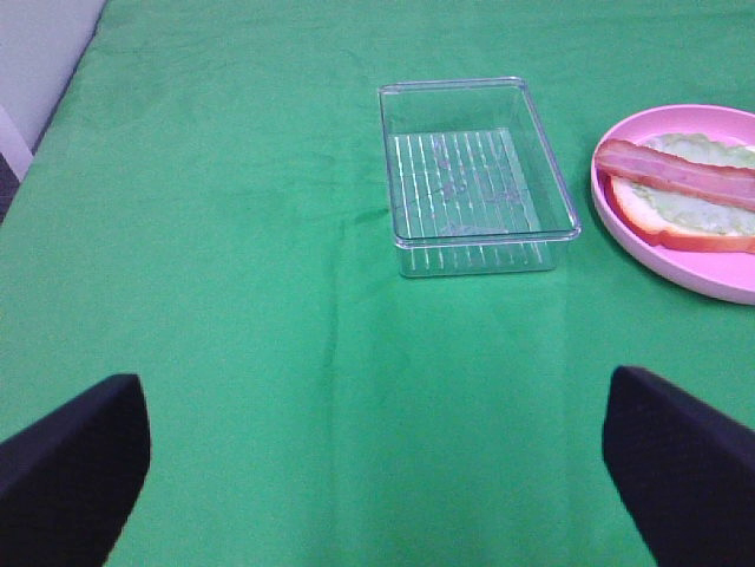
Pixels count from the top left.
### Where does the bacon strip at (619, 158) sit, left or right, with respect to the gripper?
right

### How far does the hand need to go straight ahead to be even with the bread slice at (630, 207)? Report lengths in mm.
340 millimeters

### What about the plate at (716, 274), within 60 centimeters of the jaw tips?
yes

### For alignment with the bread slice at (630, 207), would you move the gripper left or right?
right

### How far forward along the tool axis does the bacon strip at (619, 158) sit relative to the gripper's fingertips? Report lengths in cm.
37.7 centimeters

